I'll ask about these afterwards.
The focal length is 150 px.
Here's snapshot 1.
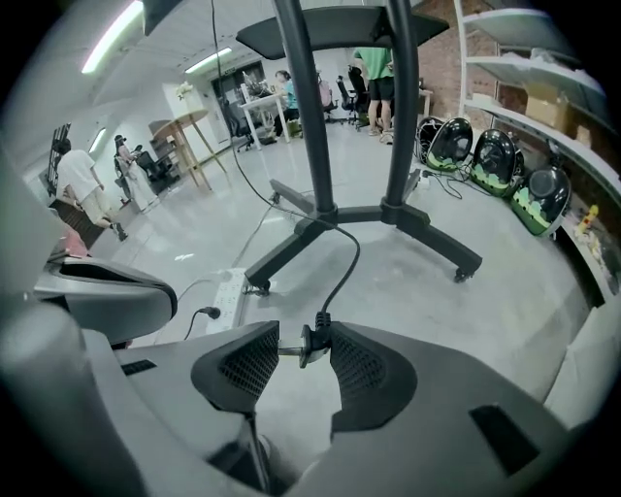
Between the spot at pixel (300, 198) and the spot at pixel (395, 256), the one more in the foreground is the spot at pixel (395, 256).
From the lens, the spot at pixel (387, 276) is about 388 mm away.
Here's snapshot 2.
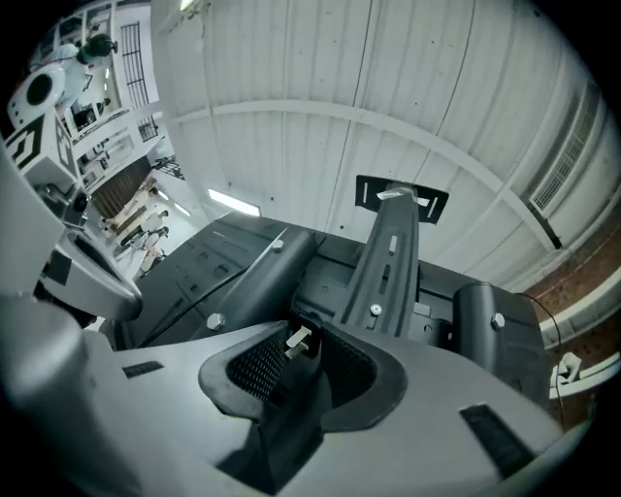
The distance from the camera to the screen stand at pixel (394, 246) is 192 mm.
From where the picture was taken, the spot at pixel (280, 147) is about 1531 mm away.
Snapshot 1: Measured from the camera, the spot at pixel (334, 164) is 1027 mm away.
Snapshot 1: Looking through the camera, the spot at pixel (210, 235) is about 690 mm away.
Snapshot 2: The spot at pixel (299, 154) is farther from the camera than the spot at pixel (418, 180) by 397 mm.
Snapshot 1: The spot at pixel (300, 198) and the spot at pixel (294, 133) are 2721 mm apart.
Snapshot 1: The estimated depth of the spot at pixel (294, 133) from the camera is 2330 mm.
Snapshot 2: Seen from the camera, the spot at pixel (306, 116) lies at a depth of 1159 mm.
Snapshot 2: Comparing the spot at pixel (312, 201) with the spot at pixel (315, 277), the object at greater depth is the spot at pixel (312, 201).
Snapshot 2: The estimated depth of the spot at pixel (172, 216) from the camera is 4177 mm.
